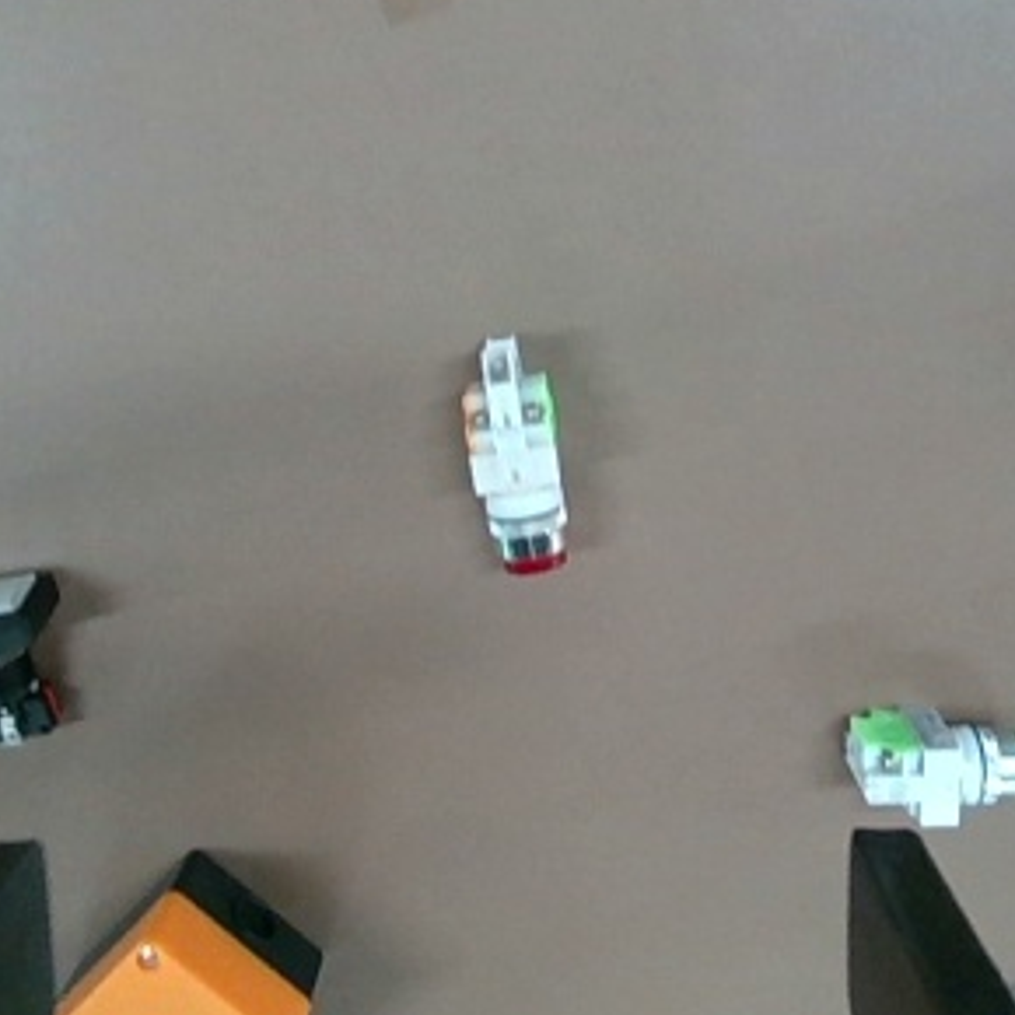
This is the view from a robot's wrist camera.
(1) In a top-to-bottom list of what's in the photo, would the white-and-green button @ (x=929, y=754) be placed after the red button @ (x=523, y=456)?
Solution: yes
(2) If rows were numbered upward starting from the bottom edge, which of the white-and-green button @ (x=929, y=754) or the red button @ (x=523, y=456) would be in a lower-numbered row?
Solution: the white-and-green button
(3) Which way should a wrist camera swing, left or right, to re-center its view from the red button @ (x=523, y=456) to the white-and-green button @ (x=929, y=754)?
Solution: right
